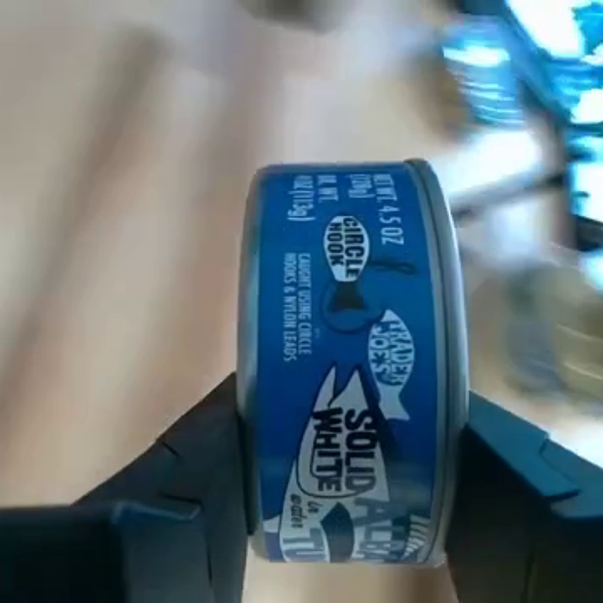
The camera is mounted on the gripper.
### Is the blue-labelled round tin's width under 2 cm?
No.

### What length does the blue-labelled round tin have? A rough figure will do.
Best guess, 7 cm.

